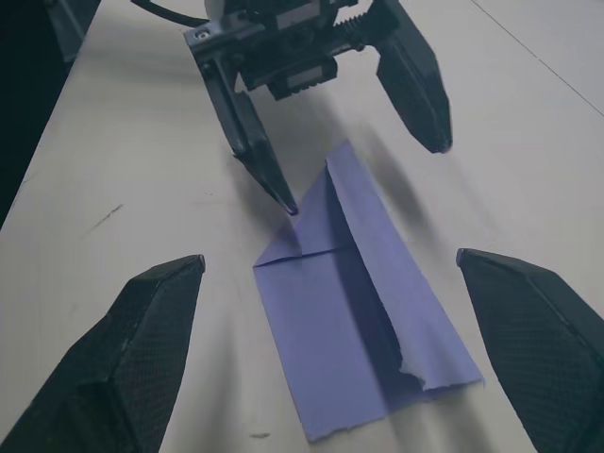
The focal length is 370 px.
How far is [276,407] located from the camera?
13.9 cm

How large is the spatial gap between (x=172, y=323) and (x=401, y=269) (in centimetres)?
12.4

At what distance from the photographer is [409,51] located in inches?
6.49

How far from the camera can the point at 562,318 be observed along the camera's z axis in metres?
0.064

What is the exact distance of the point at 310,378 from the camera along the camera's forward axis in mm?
147

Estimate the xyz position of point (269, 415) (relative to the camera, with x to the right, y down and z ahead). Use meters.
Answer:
(-0.012, 0.072, 0.137)

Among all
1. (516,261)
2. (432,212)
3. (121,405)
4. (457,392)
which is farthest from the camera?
(432,212)

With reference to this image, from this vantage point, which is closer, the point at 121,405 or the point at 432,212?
the point at 121,405

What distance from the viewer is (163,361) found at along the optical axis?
0.244 ft

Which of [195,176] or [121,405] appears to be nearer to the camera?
[121,405]

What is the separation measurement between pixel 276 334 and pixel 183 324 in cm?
7.4

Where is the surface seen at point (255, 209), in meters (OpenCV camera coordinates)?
(-0.024, -0.007, 0.190)

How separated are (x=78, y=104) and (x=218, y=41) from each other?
121 mm

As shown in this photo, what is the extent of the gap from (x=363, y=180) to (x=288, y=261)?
6.9 centimetres

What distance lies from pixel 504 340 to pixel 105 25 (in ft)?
1.024

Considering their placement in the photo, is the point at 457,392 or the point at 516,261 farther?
the point at 457,392

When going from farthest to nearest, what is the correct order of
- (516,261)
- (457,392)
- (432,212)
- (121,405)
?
(432,212), (457,392), (516,261), (121,405)

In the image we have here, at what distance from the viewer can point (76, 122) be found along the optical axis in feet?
0.694

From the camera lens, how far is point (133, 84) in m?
0.235

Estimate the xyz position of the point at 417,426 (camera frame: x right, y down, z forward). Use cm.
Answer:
(4.4, 7.8, 14.1)

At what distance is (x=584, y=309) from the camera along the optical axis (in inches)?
2.60

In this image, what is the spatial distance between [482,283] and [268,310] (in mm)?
96

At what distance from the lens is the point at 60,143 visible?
200 mm
